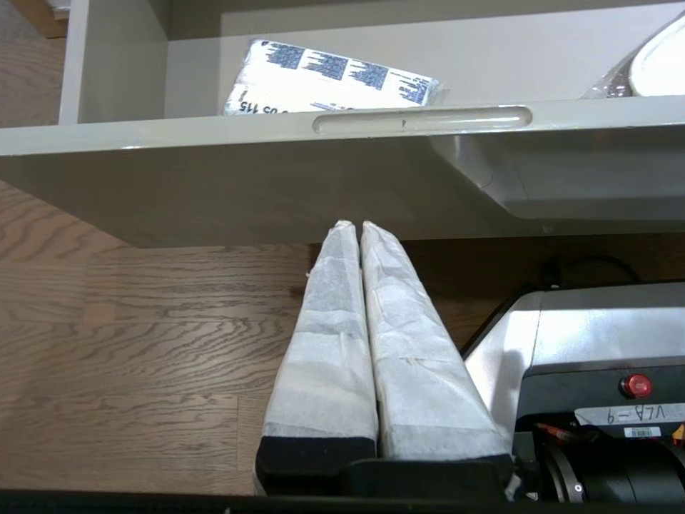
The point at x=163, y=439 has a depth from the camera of 81 centimeters.
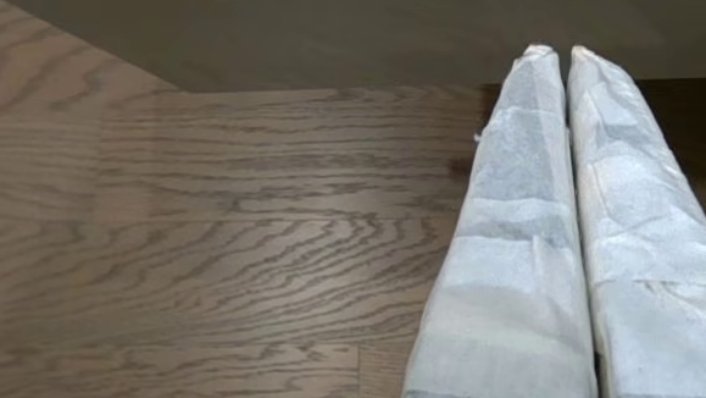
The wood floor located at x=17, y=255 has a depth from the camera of 98 centimeters.
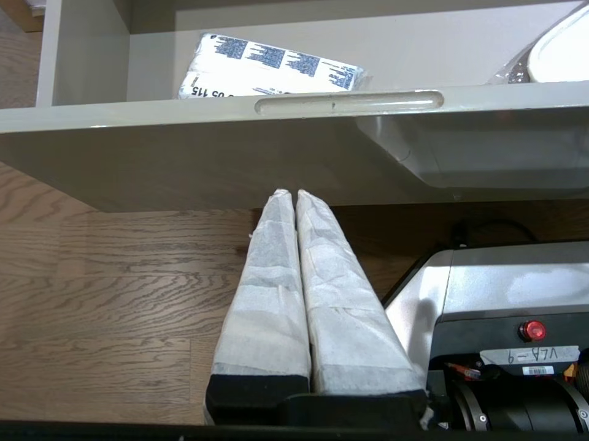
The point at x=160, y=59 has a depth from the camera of 52 centimeters.
